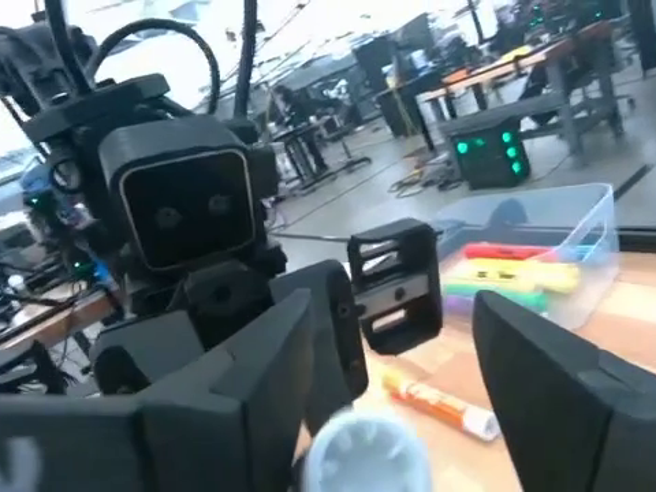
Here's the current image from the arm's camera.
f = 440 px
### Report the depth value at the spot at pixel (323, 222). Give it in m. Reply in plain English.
The range from the camera to the spot at pixel (323, 222) is 3.7 m.

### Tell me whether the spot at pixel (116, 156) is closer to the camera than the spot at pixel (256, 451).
No.

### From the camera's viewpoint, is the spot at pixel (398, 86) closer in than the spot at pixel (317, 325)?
No.

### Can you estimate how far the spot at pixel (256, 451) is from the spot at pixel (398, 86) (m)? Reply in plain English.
Measured in 3D, the distance from the spot at pixel (398, 86) to the spot at pixel (256, 451) is 3.7 m.

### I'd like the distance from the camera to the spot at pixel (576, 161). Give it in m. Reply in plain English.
The estimated depth of the spot at pixel (576, 161) from the camera is 2.7 m.

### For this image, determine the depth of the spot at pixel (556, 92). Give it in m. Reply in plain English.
The spot at pixel (556, 92) is at a depth of 2.6 m.

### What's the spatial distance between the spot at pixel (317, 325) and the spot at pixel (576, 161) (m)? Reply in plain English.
Measured point to point, the spot at pixel (317, 325) and the spot at pixel (576, 161) are 3.1 m apart.

